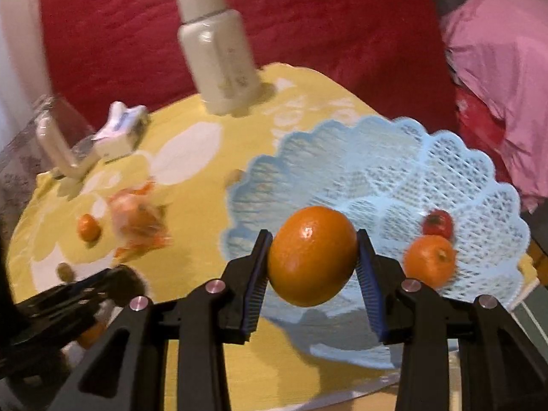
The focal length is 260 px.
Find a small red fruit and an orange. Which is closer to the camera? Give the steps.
Small red fruit: pixel (437, 222), depth ~ 17.7 cm
Orange: pixel (314, 250), depth ~ 9.5 cm
Compare the depths: 9.5 < 17.7
Answer: orange
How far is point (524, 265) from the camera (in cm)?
15.3
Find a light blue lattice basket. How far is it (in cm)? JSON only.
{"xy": [382, 172], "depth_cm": 24.4}
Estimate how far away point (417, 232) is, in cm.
20.0
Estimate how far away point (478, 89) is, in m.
0.949
